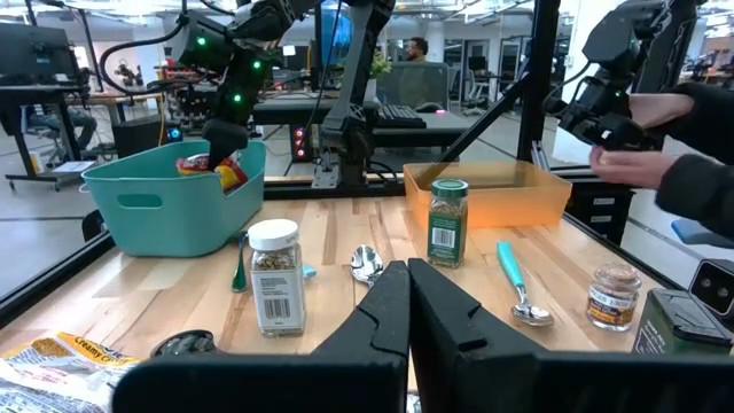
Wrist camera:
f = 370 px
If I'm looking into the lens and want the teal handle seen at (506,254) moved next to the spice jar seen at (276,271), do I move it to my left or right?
Right
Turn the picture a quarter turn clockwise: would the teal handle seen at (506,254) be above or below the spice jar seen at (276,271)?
Below
